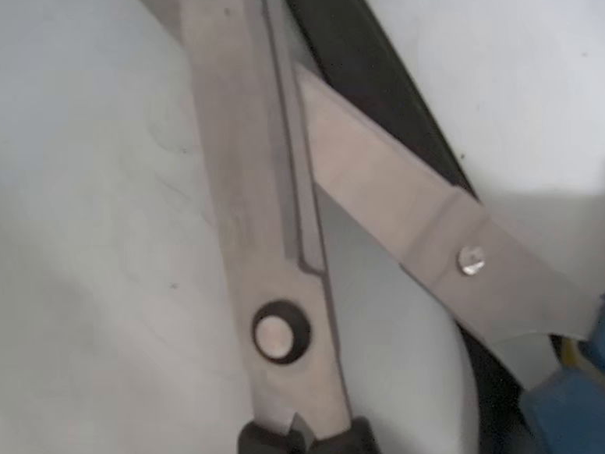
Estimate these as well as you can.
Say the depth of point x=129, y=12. 9.8 cm
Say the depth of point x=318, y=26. 9.4 cm
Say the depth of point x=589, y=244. 8.9 cm
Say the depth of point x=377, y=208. 9.3 cm
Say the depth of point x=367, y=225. 9.4 cm
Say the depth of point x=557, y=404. 7.8 cm
